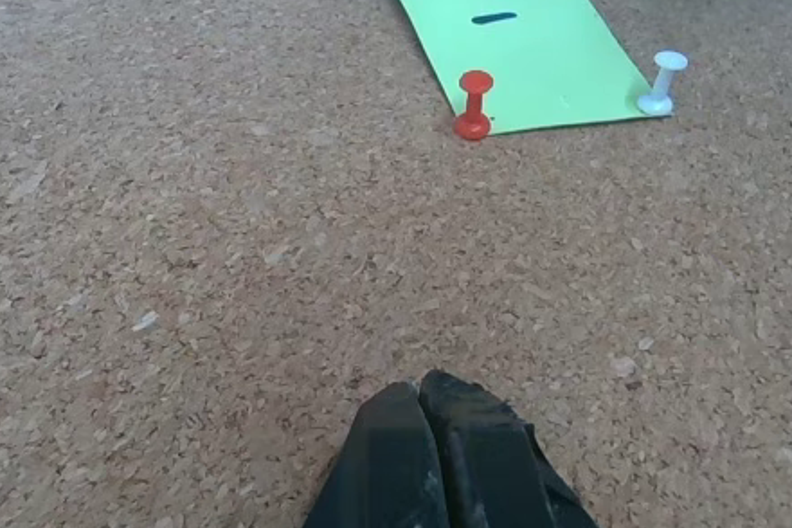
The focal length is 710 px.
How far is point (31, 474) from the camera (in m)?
0.10
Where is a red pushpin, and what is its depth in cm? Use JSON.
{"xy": [476, 101], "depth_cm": 14.3}
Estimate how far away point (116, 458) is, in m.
0.10
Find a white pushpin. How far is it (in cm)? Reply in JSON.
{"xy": [663, 78], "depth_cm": 15.3}
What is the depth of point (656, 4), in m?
0.19
